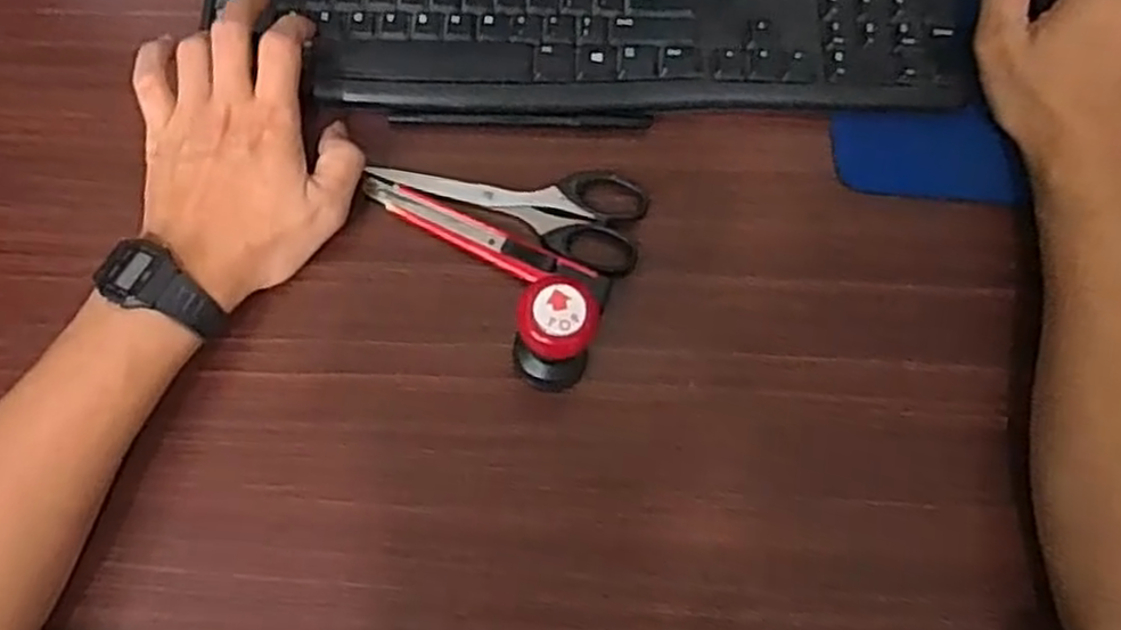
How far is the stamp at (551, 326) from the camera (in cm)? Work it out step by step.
Edges: (556, 274), (556, 391)
Physical size across the line of sight ≈ 5.4 cm
Size in pixels = 391 − 274 = 117 px
Focal length ≈ 850 px
Depth = focal length × physical size / size in pixels = 850 × 5.4 / 117 = 39.2 cm
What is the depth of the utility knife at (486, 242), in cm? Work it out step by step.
Edges: (364, 190), (605, 300)
Physical size across the line of sight ≈ 14.0 cm
Size in pixels = √((605 − 364)² + (300 − 190)²) = 265 px
Depth = focal length × physical size / size in pixels = 850 × 14.0 / 265 = 44.9 cm
